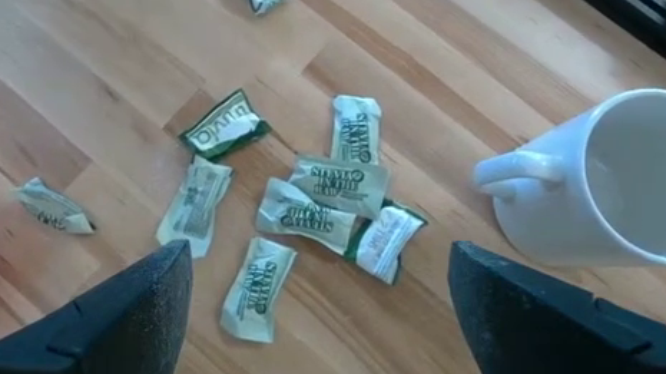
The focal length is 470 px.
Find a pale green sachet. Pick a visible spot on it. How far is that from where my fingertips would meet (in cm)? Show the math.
Where the fingertips would meet: pixel (327, 258), depth ≈ 10.9 cm
Pale green sachet: pixel (248, 311), depth ≈ 28.0 cm
Forward = object depth - fingertip depth = 28.0 - 10.9 = 17.1 cm
Right of the fingertips ≈ -3.1 cm
Down from the fingertips ≈ 6.1 cm
Distance = sqrt(forward^2 + right^2 + down^2) = sqrt(17.1^2 + (-3.1)^2 + 6.1^2) = 18.4 cm
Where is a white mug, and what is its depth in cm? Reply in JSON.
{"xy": [610, 191], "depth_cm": 29.4}
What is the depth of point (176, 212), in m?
0.294
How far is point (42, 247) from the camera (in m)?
0.287
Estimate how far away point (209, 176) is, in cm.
29.6
